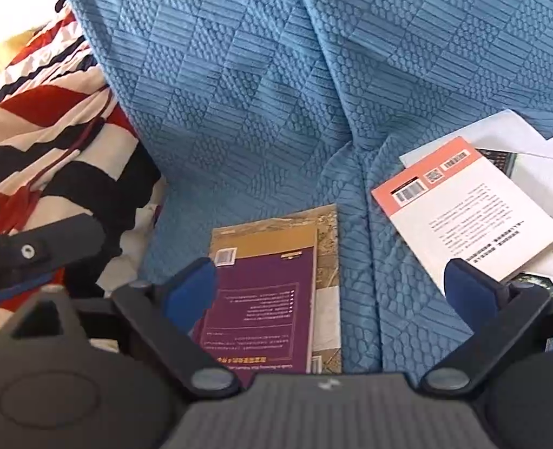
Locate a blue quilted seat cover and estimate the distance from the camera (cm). <270, 93>, 54 centimeters
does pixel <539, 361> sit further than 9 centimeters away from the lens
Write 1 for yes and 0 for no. 0
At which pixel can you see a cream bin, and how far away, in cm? I can't see the cream bin here.
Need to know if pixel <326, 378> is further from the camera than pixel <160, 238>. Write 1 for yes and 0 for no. 0
